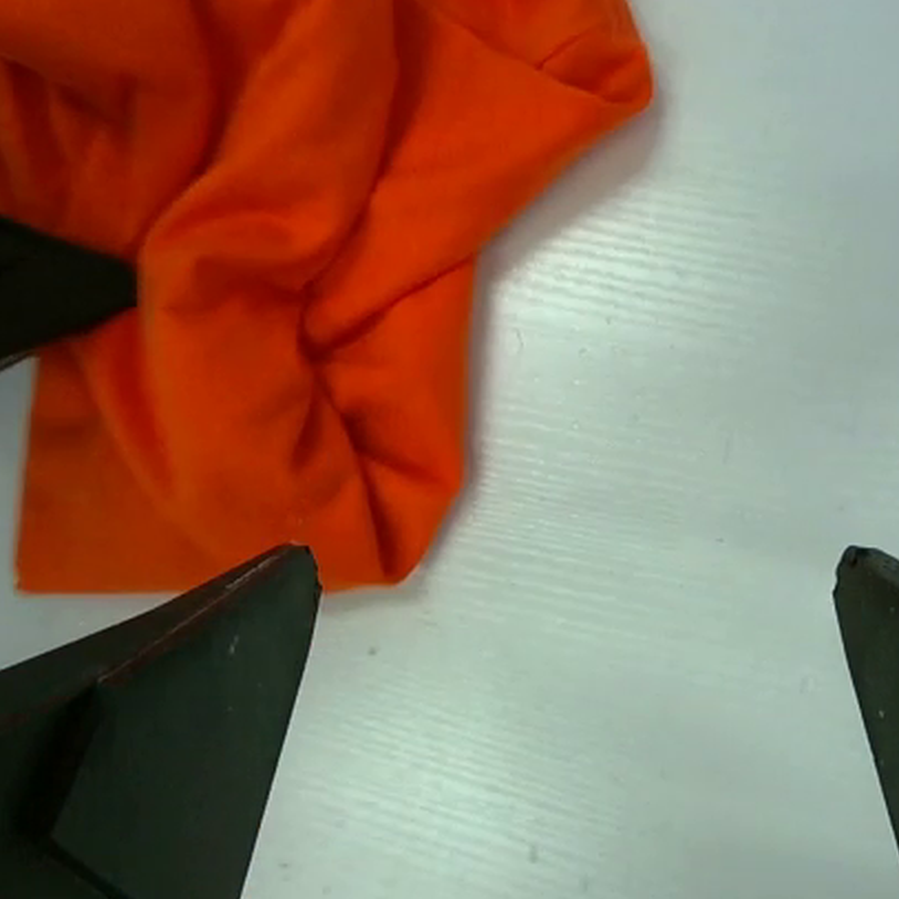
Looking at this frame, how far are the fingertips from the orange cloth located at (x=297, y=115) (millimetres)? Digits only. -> 150
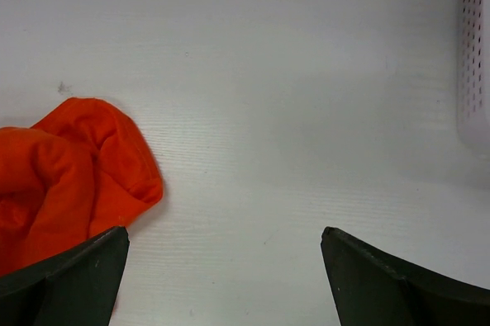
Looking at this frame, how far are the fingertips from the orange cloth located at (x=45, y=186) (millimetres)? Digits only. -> 227
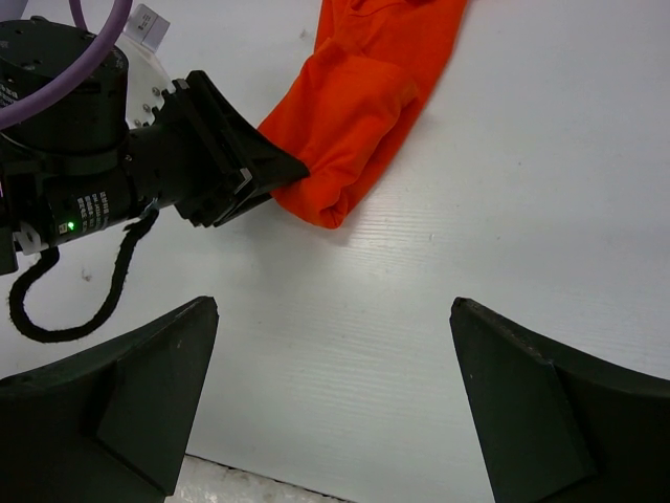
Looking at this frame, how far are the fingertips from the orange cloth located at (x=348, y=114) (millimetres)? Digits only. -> 246
